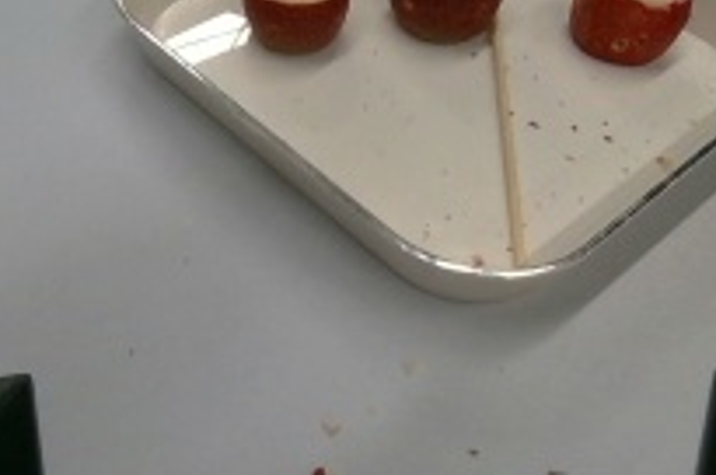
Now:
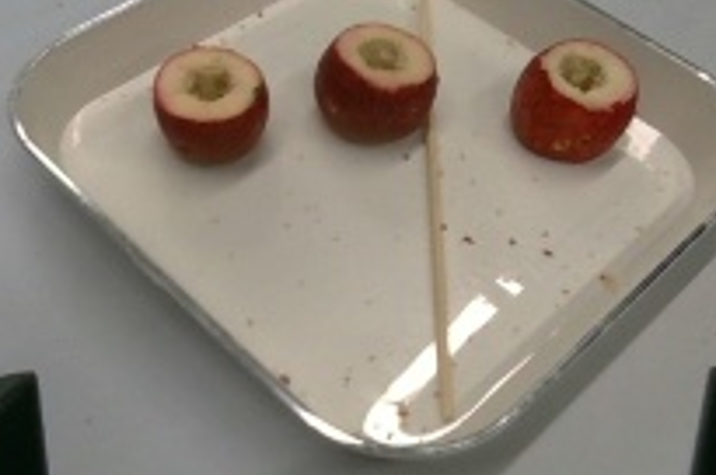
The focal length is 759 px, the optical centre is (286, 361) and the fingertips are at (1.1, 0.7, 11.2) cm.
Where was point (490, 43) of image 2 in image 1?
out of view
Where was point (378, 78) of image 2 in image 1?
out of view
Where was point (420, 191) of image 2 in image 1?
[488, 83]
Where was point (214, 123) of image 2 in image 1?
[303, 8]
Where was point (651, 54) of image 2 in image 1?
out of view
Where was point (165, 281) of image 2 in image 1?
[265, 133]
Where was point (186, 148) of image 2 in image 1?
[273, 35]
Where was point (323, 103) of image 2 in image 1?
[398, 2]
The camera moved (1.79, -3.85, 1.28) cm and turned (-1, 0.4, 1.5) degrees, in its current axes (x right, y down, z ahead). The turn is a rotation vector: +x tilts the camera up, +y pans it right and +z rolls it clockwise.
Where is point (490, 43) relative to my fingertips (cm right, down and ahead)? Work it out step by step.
Match in image 1: out of view, so can't triangulate
Depth ≈ 22.7 cm
Right of the camera = (x - centre x) · depth / focal length = (490 - 286) · 22.7 / 759 = 6.1 cm
Down from the camera = (y - centre y) · depth / focal length = (43 - 361) · 22.7 / 759 = -9.5 cm
Offset = (right, down, depth) - fingertips = (6.1, -9.5, 22.7) - (1.1, 0.7, 11.2) = (5.0, -10.2, 11.5) cm
Between the fingers? no
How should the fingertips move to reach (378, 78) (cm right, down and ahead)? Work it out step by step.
Match in image 1: out of view, so can't triangulate
Depth ≈ 18.7 cm
Right of the camera = (x - centre x) · depth / focal length = (378 - 286) · 18.7 / 759 = 2.3 cm
Down from the camera = (y - centre y) · depth / focal length = (78 - 361) · 18.7 / 759 = -7.0 cm
Offset = (right, down, depth) - fingertips = (2.3, -7.0, 18.7) - (1.1, 0.7, 11.2) = (1.2, -7.7, 7.5) cm
Between the fingers? no
